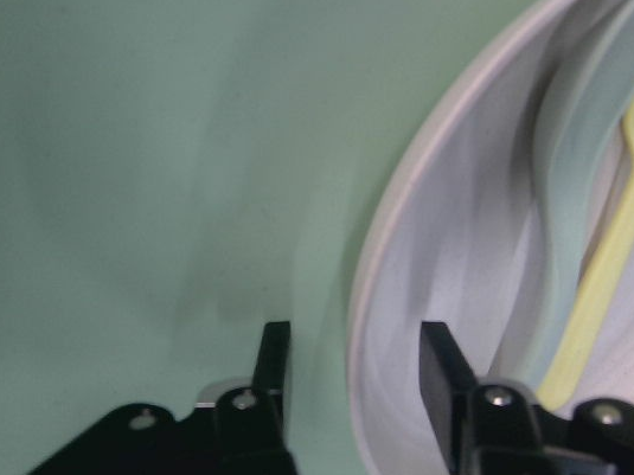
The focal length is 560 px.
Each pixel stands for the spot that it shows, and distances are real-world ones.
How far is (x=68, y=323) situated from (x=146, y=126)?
5.5 centimetres

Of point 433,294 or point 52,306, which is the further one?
point 433,294

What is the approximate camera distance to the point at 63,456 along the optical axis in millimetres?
97

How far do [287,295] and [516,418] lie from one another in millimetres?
80

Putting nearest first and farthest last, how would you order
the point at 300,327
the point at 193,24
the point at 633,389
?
the point at 193,24, the point at 300,327, the point at 633,389

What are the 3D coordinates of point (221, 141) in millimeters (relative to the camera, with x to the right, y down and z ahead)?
(-25, -25, 143)

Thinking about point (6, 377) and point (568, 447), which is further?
point (6, 377)

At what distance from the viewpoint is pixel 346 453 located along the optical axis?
8.15 inches

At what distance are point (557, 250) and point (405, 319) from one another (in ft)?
0.187

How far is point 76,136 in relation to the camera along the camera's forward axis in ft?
0.419

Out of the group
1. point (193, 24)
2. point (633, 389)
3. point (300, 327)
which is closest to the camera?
point (193, 24)

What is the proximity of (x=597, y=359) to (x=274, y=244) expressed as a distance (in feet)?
0.534

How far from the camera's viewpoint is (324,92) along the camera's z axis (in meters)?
0.151

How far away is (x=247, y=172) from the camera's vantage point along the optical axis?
0.491ft

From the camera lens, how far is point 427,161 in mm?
153

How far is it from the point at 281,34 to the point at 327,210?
5.2 cm

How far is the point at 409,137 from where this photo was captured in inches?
6.54

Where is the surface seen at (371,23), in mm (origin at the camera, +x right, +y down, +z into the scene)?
(15, -58, 149)

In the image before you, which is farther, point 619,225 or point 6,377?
point 619,225

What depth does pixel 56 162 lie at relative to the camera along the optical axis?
5.03 inches

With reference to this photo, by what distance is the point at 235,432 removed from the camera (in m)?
0.107

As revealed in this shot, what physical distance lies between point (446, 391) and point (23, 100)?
0.116 metres

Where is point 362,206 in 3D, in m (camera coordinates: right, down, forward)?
(0.014, -0.009, 0.169)
